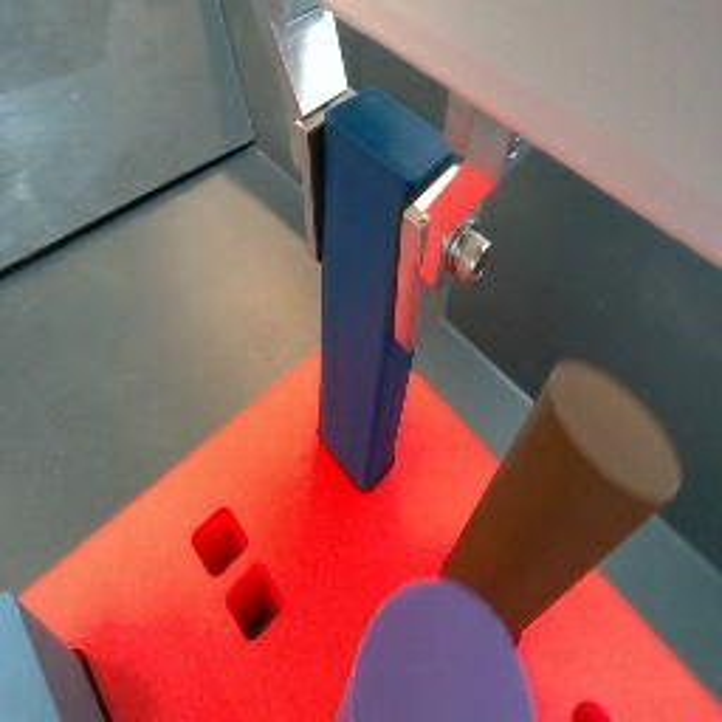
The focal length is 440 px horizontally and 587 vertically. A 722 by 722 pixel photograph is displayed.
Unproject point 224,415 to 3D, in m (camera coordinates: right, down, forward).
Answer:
(-0.080, 0.026, 0.272)

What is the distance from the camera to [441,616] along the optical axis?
8.3 cm

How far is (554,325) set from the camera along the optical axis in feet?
0.94

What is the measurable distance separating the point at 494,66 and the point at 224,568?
0.20 metres

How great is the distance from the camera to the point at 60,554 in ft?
0.73

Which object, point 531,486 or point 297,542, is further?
point 297,542

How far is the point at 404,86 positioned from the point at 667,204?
0.28 meters

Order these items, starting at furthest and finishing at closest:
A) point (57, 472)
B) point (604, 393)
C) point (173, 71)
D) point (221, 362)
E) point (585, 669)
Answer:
1. point (173, 71)
2. point (221, 362)
3. point (57, 472)
4. point (585, 669)
5. point (604, 393)

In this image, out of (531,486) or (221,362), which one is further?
(221,362)

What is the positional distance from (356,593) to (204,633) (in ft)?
0.20

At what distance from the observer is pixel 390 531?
19.7 centimetres

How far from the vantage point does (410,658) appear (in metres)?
0.08

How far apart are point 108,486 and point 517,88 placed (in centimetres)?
25.1

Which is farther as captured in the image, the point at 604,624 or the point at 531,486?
the point at 604,624

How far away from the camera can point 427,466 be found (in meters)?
0.21

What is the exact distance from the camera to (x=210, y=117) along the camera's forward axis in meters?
0.39

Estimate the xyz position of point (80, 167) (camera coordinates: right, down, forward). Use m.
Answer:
(-0.205, -0.109, 0.328)

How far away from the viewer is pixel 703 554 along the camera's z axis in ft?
0.86

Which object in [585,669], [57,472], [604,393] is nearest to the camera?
[604,393]

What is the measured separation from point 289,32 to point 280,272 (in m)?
0.22

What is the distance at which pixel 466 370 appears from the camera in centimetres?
31.4

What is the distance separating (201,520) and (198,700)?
0.05 metres

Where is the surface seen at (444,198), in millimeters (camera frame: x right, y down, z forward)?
(23, -31, 112)
